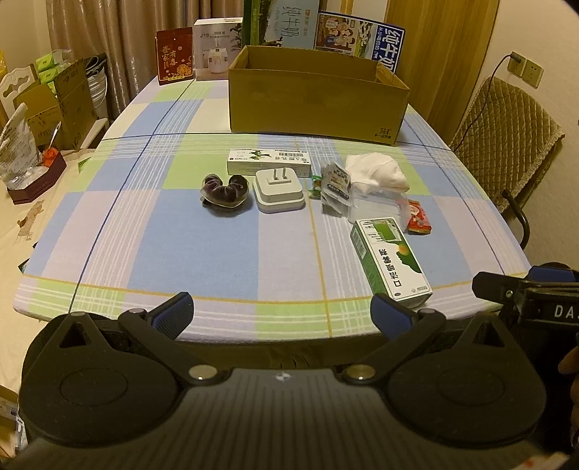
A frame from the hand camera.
The picture puts the surface at (270,331) at a depth of 24.5 centimetres.
The surface at (200,364) sits 6.2 centimetres from the camera.
From the viewpoint, the surface at (422,72) is farther than the surface at (268,151) by approximately 38.8 centimetres.
The estimated depth of the surface at (198,193) from the camera is 36.9 centimetres.
